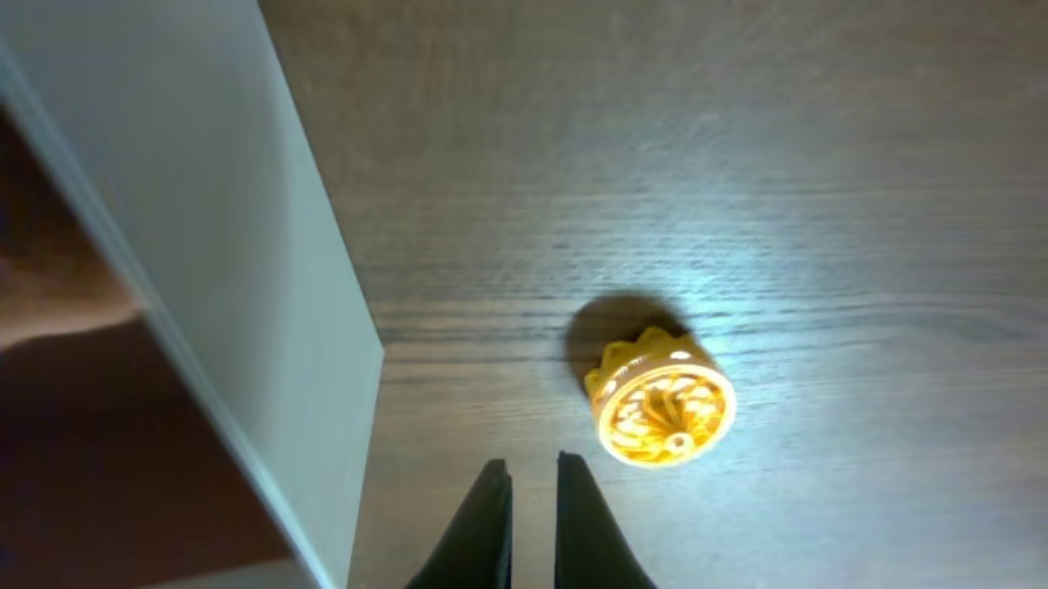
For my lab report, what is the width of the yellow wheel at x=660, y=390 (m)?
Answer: about 0.046 m
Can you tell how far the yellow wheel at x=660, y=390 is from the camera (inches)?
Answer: about 7.3 in
